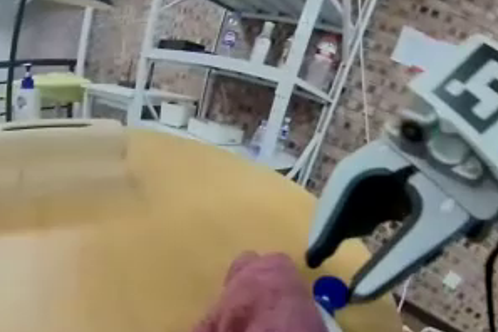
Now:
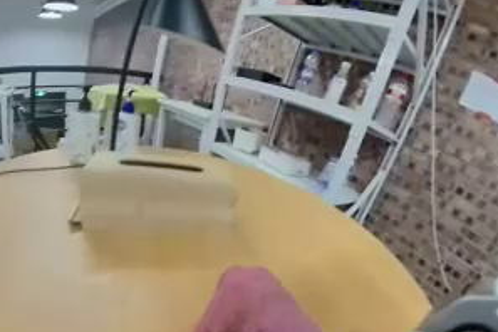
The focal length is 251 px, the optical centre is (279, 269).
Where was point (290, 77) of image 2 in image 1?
[216, 45]
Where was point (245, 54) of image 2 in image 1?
[170, 28]
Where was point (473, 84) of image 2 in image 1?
[405, 39]
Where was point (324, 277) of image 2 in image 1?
[234, 224]
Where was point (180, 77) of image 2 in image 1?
[105, 61]
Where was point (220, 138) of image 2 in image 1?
[146, 116]
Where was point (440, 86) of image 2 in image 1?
[370, 43]
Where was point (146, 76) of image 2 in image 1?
[71, 63]
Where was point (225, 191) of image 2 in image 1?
[113, 143]
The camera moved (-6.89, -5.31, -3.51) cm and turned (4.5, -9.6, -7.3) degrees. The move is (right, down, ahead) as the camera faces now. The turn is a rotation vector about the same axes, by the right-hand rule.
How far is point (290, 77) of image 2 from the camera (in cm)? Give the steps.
Same point in image 1: (216, 45)
Lens distortion: too large to triangulate
Estimated depth ≈ 158.4 cm
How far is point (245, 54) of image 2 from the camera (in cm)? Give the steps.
Same point in image 1: (170, 28)
Lens distortion: too large to triangulate
Estimated depth ≈ 177.6 cm
